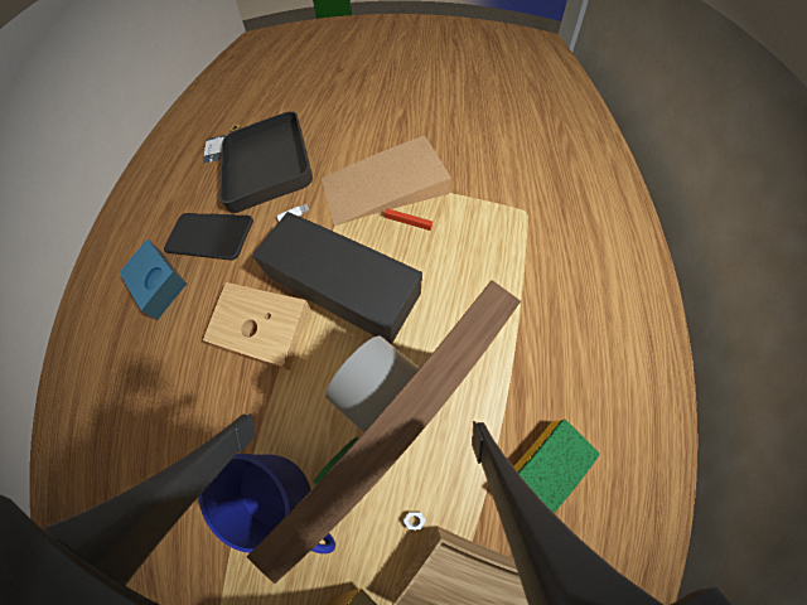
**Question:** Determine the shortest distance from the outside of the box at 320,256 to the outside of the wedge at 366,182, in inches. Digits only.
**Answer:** 1.4

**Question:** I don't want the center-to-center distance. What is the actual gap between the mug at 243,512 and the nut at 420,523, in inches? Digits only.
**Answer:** 2.9

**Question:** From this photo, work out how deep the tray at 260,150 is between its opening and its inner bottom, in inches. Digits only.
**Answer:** 0.9

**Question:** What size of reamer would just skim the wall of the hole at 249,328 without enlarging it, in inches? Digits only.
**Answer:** 0.9

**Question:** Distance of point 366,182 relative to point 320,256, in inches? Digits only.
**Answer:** 6.3

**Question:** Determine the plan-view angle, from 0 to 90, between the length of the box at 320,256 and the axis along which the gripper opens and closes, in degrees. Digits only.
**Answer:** 29

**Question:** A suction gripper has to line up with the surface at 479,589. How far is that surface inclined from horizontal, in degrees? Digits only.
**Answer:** 0

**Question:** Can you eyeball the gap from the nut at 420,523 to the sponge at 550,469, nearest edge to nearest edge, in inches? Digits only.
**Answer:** 3.3

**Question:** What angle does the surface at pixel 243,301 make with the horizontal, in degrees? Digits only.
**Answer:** 0

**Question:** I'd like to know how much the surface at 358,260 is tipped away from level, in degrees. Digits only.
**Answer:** 0

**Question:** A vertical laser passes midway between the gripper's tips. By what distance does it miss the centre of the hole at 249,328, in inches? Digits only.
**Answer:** 7.7

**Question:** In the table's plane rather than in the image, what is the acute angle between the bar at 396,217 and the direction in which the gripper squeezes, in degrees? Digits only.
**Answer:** 20

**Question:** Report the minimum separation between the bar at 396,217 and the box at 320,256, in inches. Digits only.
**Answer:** 3.1

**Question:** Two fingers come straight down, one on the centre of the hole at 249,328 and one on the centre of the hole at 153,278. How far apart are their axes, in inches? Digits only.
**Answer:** 7.2

